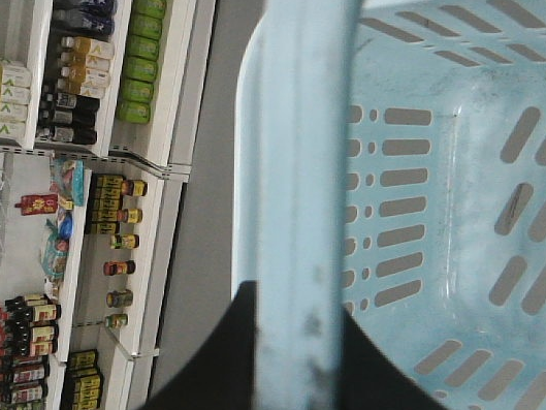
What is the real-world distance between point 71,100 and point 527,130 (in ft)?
7.190

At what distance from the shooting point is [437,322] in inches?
12.37

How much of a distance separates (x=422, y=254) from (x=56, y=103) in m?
2.159

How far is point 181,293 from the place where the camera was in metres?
2.478

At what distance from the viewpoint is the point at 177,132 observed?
2.347 metres

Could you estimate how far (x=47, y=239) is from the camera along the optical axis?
2.415 m

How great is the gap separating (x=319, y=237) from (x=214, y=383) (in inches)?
1.12

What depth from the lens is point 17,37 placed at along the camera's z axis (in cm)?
219.0

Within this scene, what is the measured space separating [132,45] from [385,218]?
7.388 feet

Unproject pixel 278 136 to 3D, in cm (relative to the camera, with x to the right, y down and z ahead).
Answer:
(0.1, -1.2, 8.6)

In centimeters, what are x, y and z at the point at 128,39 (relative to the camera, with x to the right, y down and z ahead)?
(-64.5, -74.0, 229.0)

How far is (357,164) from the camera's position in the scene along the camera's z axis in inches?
10.67

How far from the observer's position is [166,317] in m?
2.580

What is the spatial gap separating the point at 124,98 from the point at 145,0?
44.5cm

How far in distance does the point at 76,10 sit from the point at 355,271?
213.1 cm

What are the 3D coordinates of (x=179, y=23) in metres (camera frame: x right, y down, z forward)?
(-0.417, -0.810, 2.269)

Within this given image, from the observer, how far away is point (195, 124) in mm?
2394

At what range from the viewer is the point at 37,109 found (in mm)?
2046

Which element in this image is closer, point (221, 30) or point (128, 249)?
point (221, 30)

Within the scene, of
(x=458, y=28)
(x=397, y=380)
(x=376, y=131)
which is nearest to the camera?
(x=397, y=380)

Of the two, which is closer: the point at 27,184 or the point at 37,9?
the point at 37,9

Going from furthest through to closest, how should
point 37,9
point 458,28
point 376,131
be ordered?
point 37,9 > point 376,131 > point 458,28

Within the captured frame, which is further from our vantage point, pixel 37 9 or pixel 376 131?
pixel 37 9
